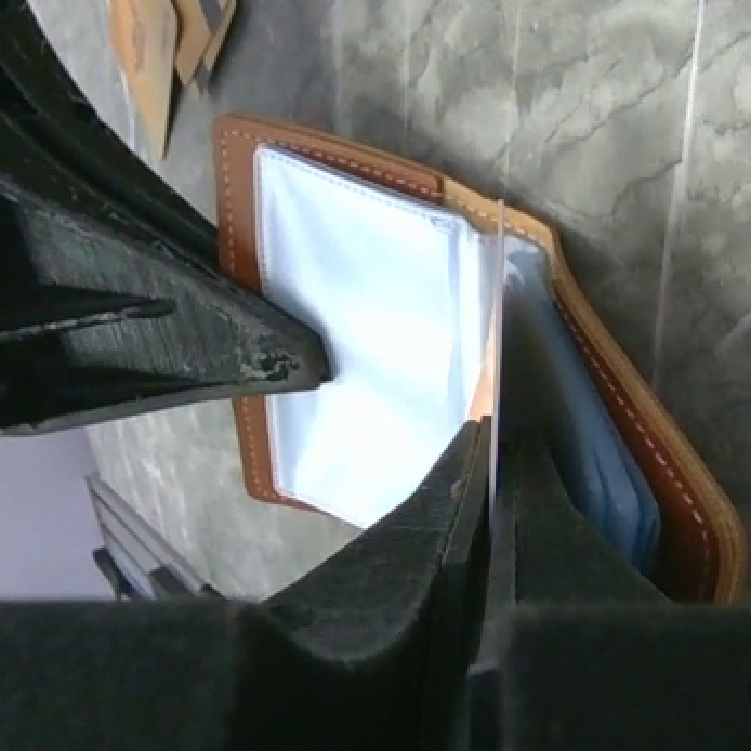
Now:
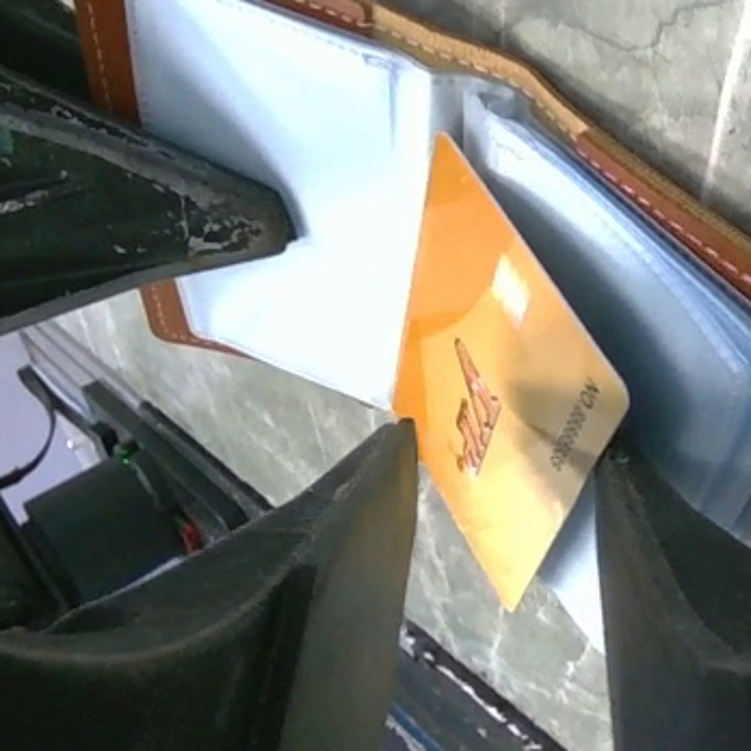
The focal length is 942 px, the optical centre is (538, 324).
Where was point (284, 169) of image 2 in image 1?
[337, 319]
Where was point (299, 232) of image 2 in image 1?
[334, 372]
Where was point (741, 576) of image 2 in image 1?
on the gripper
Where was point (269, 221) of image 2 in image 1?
[306, 358]
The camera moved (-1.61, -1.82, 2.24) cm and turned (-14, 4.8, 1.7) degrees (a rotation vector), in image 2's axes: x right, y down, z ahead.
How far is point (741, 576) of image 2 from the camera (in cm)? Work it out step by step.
Match in image 1: it moves with the camera, so can't triangulate
Depth ≈ 8.5 cm
